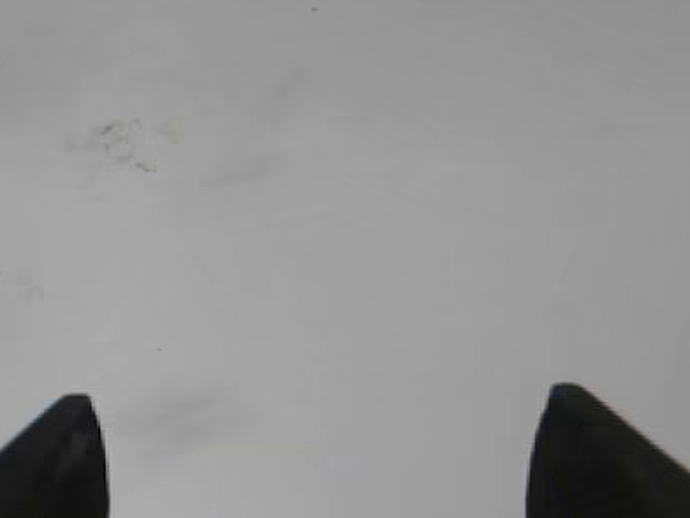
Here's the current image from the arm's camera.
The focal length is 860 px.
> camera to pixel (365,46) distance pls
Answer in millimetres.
around 529 mm
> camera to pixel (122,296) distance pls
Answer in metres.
around 0.42 m
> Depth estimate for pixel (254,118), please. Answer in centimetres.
around 49 cm
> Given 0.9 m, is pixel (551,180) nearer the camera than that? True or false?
true
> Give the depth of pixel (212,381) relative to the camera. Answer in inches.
around 15 in
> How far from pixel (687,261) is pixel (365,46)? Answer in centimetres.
around 23 cm
